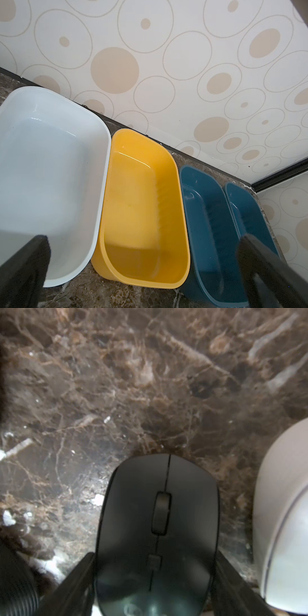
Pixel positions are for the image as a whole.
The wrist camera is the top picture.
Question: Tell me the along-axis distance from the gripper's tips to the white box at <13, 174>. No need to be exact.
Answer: Still 16 cm.

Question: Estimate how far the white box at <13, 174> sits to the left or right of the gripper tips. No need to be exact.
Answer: It's 19 cm left.

